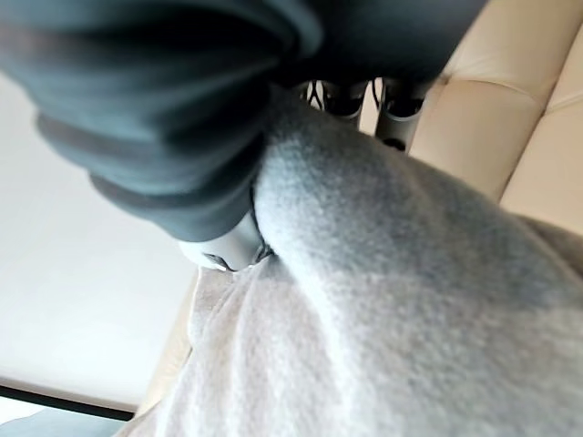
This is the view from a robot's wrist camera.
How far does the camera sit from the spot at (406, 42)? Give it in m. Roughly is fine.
0.07 m

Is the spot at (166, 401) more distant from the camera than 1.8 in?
yep

